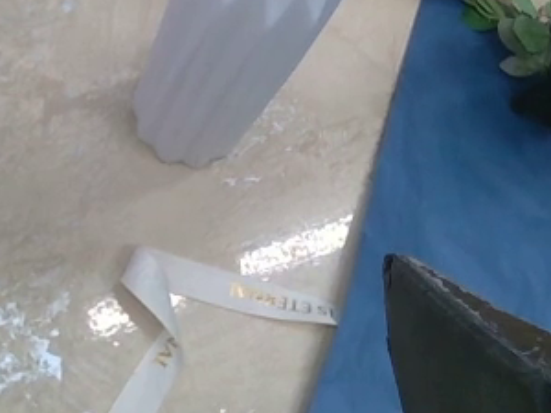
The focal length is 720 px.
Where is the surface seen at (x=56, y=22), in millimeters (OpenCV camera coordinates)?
(-161, -134, 504)

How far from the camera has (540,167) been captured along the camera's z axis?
0.606 m

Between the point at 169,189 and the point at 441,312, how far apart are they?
0.392 m

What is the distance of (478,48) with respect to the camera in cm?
62.4

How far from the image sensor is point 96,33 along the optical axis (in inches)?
20.15

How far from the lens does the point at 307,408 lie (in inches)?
19.06

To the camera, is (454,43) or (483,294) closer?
(483,294)

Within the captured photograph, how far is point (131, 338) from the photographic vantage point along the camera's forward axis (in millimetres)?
459

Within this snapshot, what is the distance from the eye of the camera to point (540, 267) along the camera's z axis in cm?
57.8

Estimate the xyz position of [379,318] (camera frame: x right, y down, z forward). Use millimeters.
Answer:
(71, 77, 516)

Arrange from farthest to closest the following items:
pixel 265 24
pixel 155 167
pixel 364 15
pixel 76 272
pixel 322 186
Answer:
1. pixel 364 15
2. pixel 322 186
3. pixel 155 167
4. pixel 76 272
5. pixel 265 24

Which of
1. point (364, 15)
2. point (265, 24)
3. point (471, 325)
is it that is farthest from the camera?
point (364, 15)

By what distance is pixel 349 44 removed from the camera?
583 mm

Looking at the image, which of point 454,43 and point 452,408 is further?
point 454,43

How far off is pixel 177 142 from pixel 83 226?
0.085 m

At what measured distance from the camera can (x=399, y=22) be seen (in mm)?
607

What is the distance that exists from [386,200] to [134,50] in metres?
0.219

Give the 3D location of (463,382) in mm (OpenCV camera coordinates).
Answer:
(27, 25, 109)

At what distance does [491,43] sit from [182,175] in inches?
12.11

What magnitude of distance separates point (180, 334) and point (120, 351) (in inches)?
1.59

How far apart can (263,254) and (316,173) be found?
0.077 metres

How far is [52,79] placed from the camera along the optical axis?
491 millimetres
